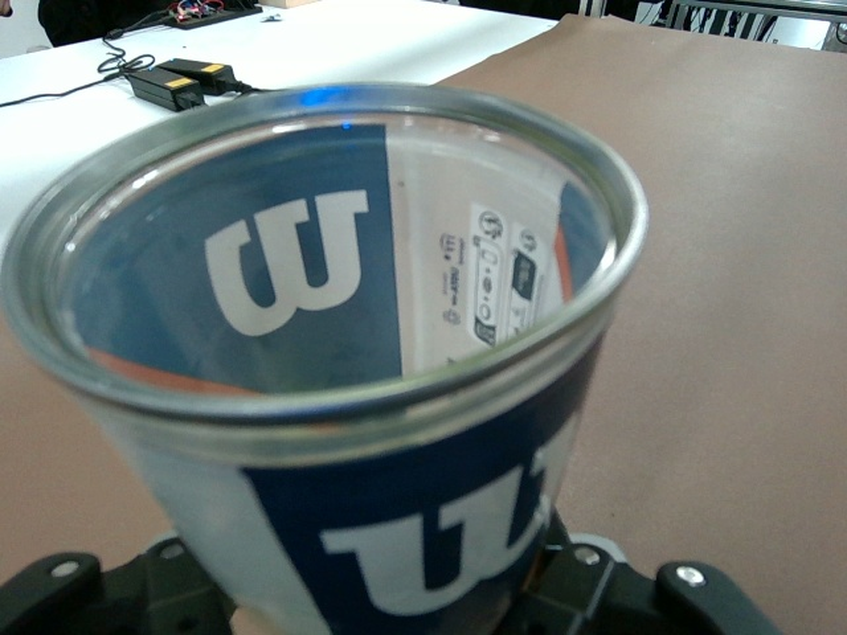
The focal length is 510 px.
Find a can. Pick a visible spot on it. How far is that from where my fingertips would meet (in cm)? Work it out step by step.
Where the fingertips would meet: pixel (395, 517), depth ≈ 16.4 cm
Can: pixel (324, 303), depth ≈ 14.9 cm
Forward = object depth − fingertip depth = 14.9 − 16.4 = -1.5 cm
Right of the fingertips ≈ -2.0 cm
Down from the fingertips ≈ -6.8 cm
Distance = √(forward² + right² + down²) = √((-1.5)² + (-2.0)² + (-6.8)²) = 7.2 cm
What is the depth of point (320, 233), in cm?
13.9
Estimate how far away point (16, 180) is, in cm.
51.8
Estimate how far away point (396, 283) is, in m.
0.149
